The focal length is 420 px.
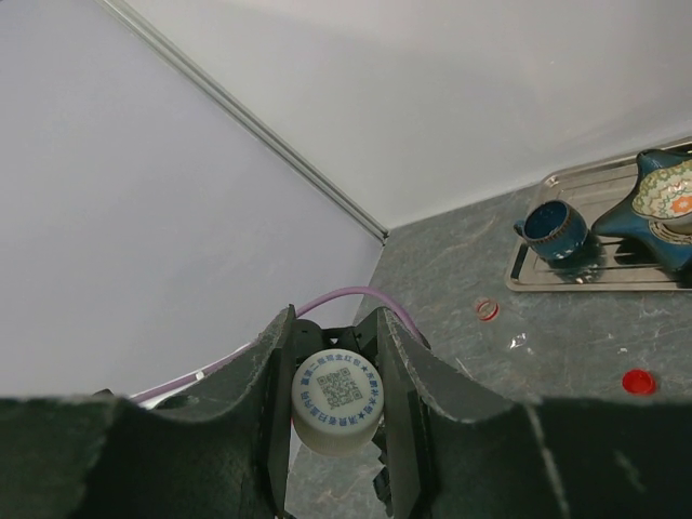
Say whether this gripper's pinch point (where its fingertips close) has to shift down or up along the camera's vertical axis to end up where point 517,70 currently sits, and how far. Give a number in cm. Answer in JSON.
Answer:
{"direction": "up", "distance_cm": 32.5}

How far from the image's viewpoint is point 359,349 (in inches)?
16.45

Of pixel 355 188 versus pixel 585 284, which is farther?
pixel 355 188

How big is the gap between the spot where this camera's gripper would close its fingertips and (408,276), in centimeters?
82.3

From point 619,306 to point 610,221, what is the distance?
0.405 ft

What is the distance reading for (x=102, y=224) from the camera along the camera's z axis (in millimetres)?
805

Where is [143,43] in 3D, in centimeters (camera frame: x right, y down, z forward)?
(-43.4, -46.8, 90.4)

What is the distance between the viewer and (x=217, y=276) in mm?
923

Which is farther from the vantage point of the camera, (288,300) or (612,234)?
(288,300)

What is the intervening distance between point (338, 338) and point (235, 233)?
573 millimetres

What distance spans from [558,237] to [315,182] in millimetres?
637

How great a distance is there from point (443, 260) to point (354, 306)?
1.048 ft

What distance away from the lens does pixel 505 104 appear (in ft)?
2.395

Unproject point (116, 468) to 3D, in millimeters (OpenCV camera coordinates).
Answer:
(-17, 16, 32)

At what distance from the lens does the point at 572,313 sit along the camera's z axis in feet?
1.947

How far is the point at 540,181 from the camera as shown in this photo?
2.659 feet

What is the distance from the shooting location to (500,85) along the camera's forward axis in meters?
0.706

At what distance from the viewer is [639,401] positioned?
1.497 feet

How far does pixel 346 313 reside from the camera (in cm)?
110.6

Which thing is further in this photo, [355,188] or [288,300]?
[355,188]

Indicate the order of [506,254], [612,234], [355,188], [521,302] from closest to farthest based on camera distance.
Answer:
[612,234] < [521,302] < [506,254] < [355,188]

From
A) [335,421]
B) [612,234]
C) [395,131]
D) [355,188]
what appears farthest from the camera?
[355,188]

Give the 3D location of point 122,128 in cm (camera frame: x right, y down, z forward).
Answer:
(-45.1, -26.9, 85.3)

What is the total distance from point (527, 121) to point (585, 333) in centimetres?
38.7

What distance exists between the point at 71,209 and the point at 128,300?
196 mm

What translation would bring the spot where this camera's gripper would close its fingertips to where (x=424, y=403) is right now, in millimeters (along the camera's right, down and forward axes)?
(15, 3, -78)

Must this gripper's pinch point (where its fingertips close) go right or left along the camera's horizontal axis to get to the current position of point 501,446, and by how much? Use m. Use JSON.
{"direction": "right", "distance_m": 0.016}
